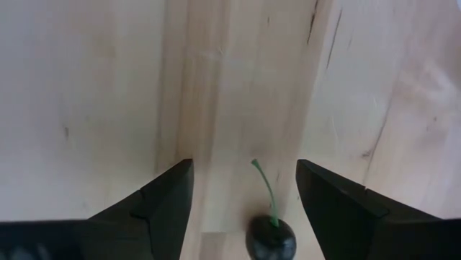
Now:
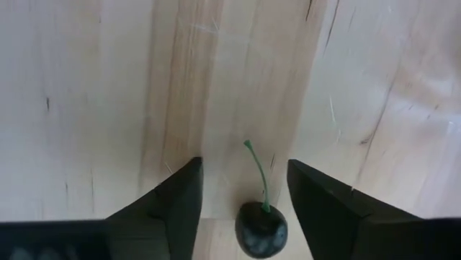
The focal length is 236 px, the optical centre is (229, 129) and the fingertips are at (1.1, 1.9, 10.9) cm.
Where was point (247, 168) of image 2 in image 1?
[255, 182]
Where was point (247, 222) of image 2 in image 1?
[257, 235]
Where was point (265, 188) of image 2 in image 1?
[272, 202]
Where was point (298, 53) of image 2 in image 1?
[301, 75]
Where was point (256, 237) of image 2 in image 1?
[266, 250]
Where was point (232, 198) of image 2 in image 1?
[241, 213]
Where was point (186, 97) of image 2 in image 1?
[199, 118]
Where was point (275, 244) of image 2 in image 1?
[284, 256]
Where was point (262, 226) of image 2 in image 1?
[271, 239]
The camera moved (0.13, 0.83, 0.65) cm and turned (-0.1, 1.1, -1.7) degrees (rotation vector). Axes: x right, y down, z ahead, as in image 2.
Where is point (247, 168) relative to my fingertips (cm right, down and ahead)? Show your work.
In image 1: (255, 182)
Lens distortion: small
Corrected for the turn = (255, 182) rotated by (0.1, -1.1, 1.7) degrees = (249, 182)
Parallax in y = 182 - 168 = 14 px
Pixels from centre = 182 - 129 = 53 px
Depth = (focal length * move down - pixels from centre * move ahead) / parallax = (236 * 0.83 - 53 * 0.65) / 14 = (195.88 - 34.45) / 14 = 161.43 / 14 = 11.5 cm
Right of the camera = (x - centre x) * depth / focal length = (247 - 229) * 11.5 / 236 = 0.9 cm
Down from the camera = (y - centre y) * depth / focal length = (168 - 129) * 11.5 / 236 = 1.9 cm
Offset = (right, down, depth) - fingertips = (0.9, 1.9, 11.5) - (1.1, 1.9, 10.9) = (-0.2, 0.0, 0.6) cm
Would the fingertips close on that exact spot? maybe
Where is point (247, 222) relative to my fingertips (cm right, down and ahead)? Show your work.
In image 1: (257, 235)
Lens distortion: small
Corrected for the turn = (257, 235) rotated by (0.1, -1.1, 1.7) degrees = (249, 235)
Parallax in y = 235 - 222 = 13 px
Pixels from centre = 235 - 129 = 106 px
Depth = (focal length * move down - pixels from centre * move ahead) / parallax = (236 * 0.83 - 106 * 0.65) / 13 = (195.88 - 68.9) / 13 = 126.98 / 13 = 9.8 cm
Right of the camera = (x - centre x) * depth / focal length = (247 - 229) * 9.8 / 236 = 0.7 cm
Down from the camera = (y - centre y) * depth / focal length = (222 - 129) * 9.8 / 236 = 3.9 cm
Offset = (right, down, depth) - fingertips = (0.7, 3.9, 9.8) - (1.1, 1.9, 10.9) = (-0.4, 2.0, -1.1) cm
Would the fingertips close on that exact spot? maybe
